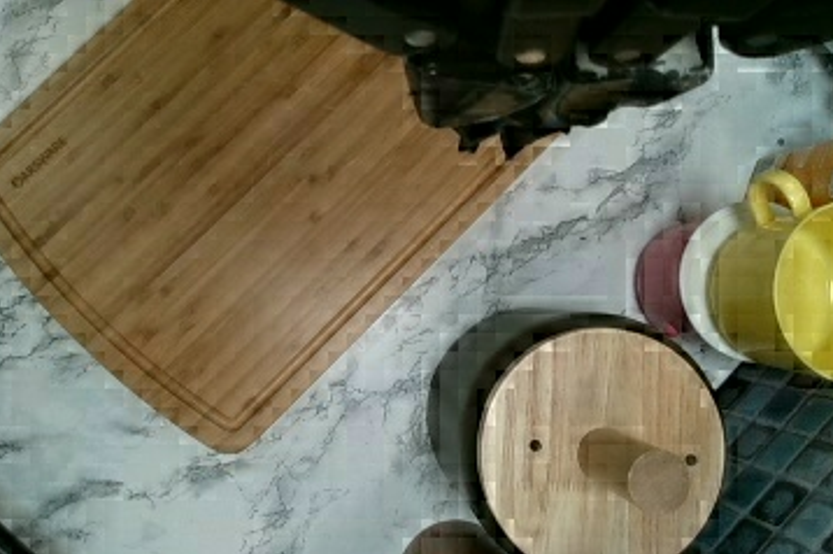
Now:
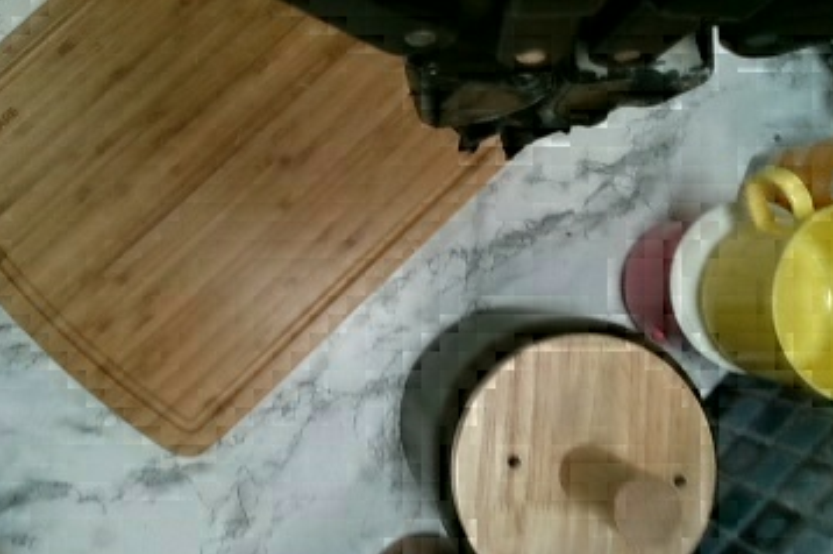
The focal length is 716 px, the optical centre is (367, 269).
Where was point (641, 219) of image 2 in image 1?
[651, 223]
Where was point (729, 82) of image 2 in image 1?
[730, 85]
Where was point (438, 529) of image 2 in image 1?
[466, 514]
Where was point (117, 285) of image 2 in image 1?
[161, 296]
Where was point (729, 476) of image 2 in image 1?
[740, 458]
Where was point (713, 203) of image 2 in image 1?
[720, 205]
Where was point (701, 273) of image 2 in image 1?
[708, 272]
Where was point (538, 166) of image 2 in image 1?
[552, 176]
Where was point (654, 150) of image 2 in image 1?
[663, 157]
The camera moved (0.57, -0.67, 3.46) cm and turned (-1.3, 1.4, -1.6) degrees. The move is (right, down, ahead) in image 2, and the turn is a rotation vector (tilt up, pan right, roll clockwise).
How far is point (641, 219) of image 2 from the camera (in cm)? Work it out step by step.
In image 1: (651, 223)
Lens distortion: small
Corrected for the turn = (651, 223) rotated by (1.3, -1.4, 1.6) degrees = (633, 215)
Parallax in x = 633 - 641 = -8 px, too small to triangulate
Depth by eye ≈ 54.6 cm
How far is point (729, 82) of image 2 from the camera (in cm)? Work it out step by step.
In image 1: (730, 85)
Lens distortion: small
Corrected for the turn = (730, 85) rotated by (1.3, -1.4, 1.6) degrees = (715, 80)
Parallax in x = 715 - 729 = -14 px
Pixels from centre = 715 - 367 = 348 px
Depth = (focal length * move right - pixels from centre * move ahead) / parallax = (716 * 0.57 - 348 * 3.46) / (-14) = (408.12 - 1204.08) / (-14) = -795.96 / (-14) = 56.9 cm
